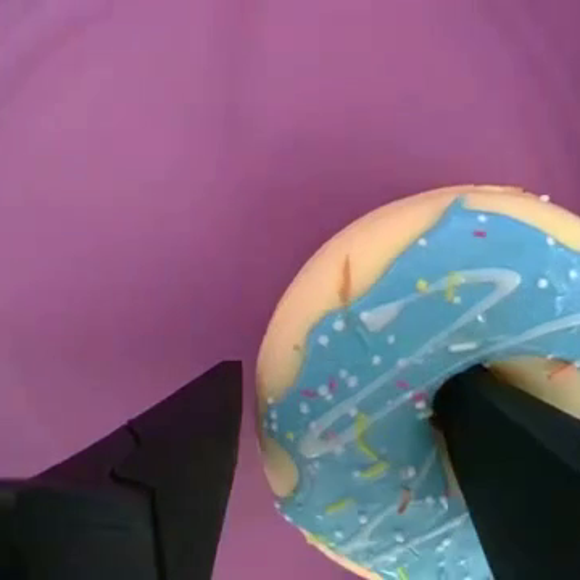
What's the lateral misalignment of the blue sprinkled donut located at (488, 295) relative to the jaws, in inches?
Measured left/right from the fingertips, the blue sprinkled donut located at (488, 295) sits 0.8 inches right.
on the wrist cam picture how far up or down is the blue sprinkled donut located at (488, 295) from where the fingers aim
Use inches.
From the hand camera's perspective, the blue sprinkled donut located at (488, 295) is offset from the gripper centerline by 1.1 inches up.
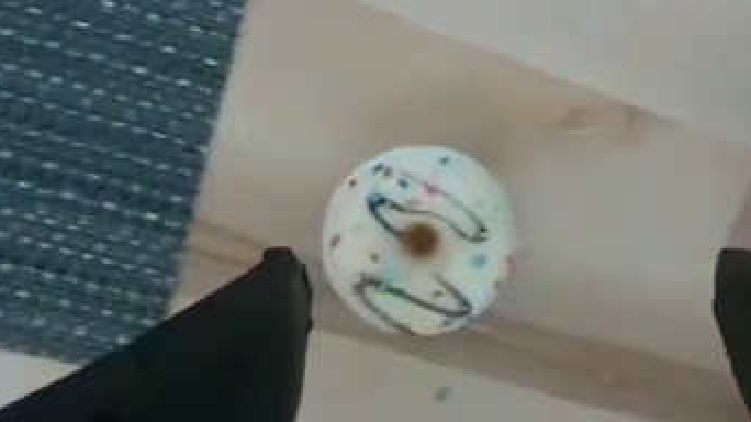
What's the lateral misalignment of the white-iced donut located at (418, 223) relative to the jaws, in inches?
Measured left/right from the fingertips, the white-iced donut located at (418, 223) sits 0.7 inches left.
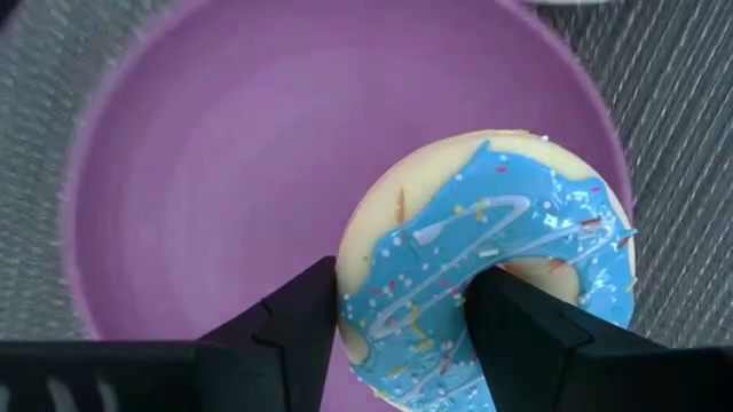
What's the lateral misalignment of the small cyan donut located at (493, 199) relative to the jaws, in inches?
Measured left/right from the fingertips, the small cyan donut located at (493, 199) sits 0.7 inches right.
